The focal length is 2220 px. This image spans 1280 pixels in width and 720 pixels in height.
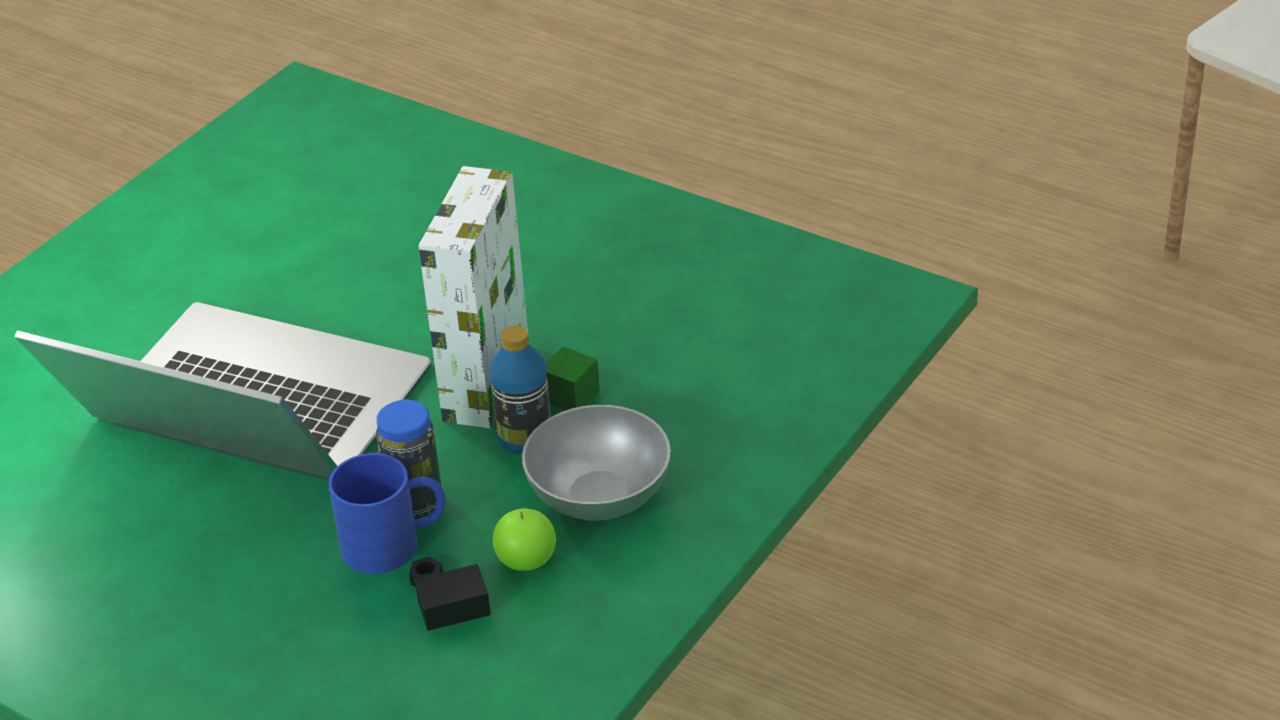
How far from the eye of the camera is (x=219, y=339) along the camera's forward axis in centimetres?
269.8

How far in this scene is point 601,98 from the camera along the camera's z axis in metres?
4.564

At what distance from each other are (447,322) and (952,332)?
63.5 centimetres

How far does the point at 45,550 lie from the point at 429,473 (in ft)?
1.422

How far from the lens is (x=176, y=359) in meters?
2.671

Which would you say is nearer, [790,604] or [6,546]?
[6,546]

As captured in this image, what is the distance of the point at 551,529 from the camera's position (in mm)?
2366

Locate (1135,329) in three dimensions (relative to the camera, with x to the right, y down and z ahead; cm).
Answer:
(87.1, -5.4, 390.8)

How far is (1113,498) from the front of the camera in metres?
3.580

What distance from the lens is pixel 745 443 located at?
252.6cm

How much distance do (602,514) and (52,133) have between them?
254.0cm

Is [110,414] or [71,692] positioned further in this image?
[110,414]

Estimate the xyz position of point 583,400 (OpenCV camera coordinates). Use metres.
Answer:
(-0.066, 0.047, 2.582)

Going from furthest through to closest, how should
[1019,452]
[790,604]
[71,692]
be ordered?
[1019,452] > [790,604] > [71,692]

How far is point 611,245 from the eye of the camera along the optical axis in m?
2.830

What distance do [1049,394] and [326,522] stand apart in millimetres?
1693

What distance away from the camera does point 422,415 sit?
2392 millimetres
